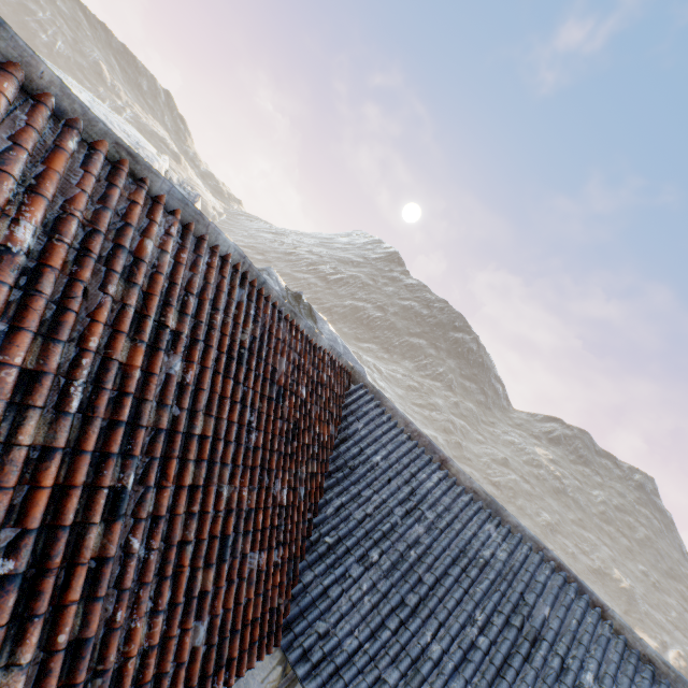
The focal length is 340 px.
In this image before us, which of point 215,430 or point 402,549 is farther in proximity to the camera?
point 402,549

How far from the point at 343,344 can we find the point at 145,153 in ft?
52.6

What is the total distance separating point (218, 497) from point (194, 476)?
16.5 inches

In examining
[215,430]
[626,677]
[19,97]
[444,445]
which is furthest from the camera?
[444,445]

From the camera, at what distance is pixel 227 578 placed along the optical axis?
347 centimetres

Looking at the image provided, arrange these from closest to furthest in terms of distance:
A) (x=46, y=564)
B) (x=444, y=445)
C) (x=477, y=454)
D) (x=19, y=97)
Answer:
1. (x=46, y=564)
2. (x=19, y=97)
3. (x=444, y=445)
4. (x=477, y=454)

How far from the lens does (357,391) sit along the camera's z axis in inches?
296

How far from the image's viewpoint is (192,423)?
10.5 ft

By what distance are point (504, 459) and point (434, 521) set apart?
72.8m

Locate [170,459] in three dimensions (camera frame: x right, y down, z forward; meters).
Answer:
(-1.47, 0.98, 2.91)

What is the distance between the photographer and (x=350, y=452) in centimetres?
643

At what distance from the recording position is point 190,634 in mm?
2920

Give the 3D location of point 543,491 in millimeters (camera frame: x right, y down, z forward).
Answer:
(39383, 29192, 67938)

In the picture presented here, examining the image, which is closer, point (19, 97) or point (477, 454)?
point (19, 97)

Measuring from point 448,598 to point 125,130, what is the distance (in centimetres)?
2384

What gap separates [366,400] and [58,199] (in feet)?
19.5

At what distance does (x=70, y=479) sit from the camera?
219 centimetres

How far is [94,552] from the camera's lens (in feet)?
7.57

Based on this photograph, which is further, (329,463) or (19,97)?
(329,463)

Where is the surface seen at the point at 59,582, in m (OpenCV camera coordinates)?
(-1.74, 1.46, 2.11)

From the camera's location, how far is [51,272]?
2180mm

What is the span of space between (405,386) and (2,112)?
2891 inches

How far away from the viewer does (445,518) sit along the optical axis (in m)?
5.77
